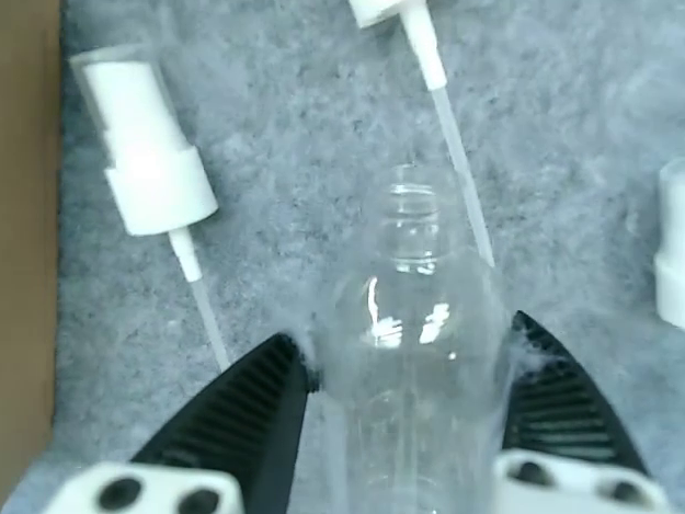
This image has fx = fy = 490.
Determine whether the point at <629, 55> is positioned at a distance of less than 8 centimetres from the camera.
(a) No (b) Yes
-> a
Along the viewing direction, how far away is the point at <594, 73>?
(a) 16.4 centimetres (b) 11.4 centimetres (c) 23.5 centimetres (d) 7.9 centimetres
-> b
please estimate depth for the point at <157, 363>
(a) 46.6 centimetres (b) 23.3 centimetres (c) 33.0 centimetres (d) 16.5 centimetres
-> d
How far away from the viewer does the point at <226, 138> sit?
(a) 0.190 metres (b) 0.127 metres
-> b
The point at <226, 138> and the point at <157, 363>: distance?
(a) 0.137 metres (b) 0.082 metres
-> b
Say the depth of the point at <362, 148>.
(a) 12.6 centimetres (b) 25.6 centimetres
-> a
